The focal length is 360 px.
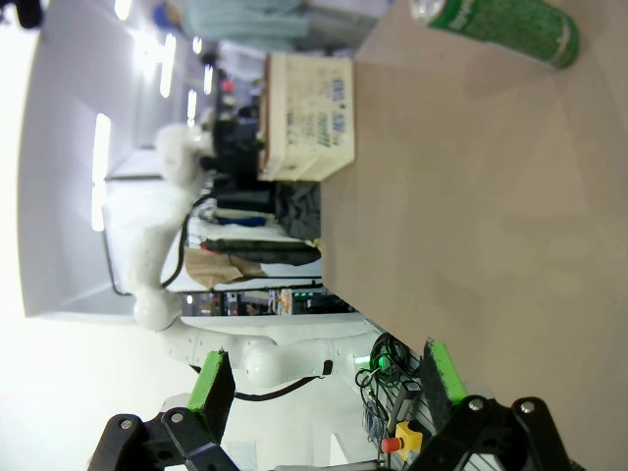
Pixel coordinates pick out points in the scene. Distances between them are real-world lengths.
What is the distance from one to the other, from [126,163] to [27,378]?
1543mm

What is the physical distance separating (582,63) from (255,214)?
201.1 centimetres

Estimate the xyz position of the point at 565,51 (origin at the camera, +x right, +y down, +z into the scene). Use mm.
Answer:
(190, -146, 193)

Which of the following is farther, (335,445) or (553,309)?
(335,445)

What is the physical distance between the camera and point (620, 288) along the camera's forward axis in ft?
0.60

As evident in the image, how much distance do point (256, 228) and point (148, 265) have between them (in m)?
1.21

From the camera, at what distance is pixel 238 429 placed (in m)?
1.91

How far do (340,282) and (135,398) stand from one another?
144.6cm

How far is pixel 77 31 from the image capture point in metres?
1.95

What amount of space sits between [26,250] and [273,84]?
1827mm

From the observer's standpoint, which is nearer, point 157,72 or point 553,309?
point 553,309

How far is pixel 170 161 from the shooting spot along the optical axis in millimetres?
917

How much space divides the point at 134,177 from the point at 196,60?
6.301ft

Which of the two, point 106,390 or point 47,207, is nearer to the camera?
point 106,390

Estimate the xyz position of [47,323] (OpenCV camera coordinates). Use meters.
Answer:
(-1.416, 0.420, 1.484)

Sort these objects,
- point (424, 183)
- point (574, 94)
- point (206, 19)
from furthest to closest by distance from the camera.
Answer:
point (206, 19) > point (424, 183) > point (574, 94)

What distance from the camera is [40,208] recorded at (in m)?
1.75

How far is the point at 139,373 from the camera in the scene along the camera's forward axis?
1.65m

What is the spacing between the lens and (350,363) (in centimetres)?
94.8

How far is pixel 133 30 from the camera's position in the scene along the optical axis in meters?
2.68

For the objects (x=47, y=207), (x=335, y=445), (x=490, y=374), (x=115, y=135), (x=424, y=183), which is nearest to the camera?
(x=490, y=374)

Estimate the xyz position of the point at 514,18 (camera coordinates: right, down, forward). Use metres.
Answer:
(0.134, -0.151, 0.177)

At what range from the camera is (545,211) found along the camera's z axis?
0.867 feet
